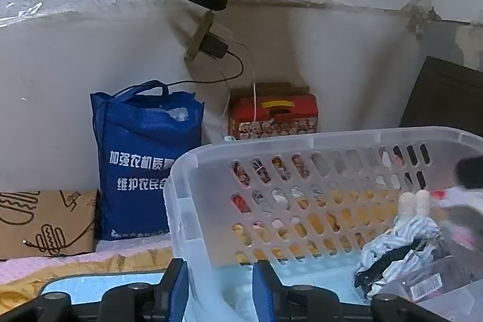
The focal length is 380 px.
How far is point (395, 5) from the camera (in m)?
1.094
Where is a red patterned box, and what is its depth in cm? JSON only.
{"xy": [272, 118], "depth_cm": 106.3}
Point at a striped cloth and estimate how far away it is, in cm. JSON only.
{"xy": [403, 246], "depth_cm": 28.7}
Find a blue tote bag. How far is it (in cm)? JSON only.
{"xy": [142, 155], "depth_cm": 86.2}
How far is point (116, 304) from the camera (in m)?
0.090
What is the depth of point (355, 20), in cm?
107.1
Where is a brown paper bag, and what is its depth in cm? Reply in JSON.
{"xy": [37, 225], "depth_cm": 88.6}
